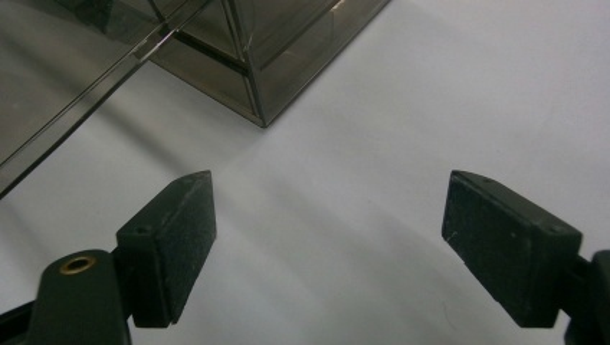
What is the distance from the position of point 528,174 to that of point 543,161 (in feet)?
0.034

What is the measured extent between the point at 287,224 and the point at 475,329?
0.257 ft

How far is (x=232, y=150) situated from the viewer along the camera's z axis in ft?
0.497

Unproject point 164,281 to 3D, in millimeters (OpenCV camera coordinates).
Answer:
(-29, 22, 64)

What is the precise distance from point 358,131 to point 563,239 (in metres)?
0.099

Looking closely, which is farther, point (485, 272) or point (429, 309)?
point (429, 309)

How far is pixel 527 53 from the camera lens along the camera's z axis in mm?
169

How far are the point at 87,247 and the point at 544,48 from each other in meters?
0.248

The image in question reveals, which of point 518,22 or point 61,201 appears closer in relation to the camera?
point 61,201

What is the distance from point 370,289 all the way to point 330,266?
0.017 meters

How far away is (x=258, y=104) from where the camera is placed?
14.1cm

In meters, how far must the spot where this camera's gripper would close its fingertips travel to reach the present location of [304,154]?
0.039

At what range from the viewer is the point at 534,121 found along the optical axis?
14.8cm

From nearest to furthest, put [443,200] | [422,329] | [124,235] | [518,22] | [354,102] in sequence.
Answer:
[124,235], [422,329], [443,200], [354,102], [518,22]

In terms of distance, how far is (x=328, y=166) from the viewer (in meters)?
0.144

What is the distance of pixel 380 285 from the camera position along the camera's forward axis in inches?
4.63

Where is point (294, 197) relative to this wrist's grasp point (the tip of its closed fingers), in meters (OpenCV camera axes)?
(-0.013, 0.005, 0.025)

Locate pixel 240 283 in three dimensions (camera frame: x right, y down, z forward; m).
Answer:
(-0.025, 0.043, 0.121)

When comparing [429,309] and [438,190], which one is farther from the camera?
[438,190]

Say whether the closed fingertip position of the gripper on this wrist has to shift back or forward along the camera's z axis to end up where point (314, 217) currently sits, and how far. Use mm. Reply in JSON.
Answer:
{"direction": "forward", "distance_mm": 20}

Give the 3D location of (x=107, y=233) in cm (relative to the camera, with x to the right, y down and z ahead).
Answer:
(-8.6, 2.7, 13.5)

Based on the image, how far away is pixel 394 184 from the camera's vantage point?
13.7 centimetres

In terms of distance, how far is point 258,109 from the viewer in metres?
0.145

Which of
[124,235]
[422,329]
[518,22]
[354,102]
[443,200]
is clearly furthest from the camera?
[518,22]

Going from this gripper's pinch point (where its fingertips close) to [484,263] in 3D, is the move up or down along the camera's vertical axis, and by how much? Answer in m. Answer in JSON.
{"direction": "down", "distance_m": 0.017}

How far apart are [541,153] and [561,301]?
0.326ft

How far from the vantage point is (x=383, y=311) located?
11.3 centimetres
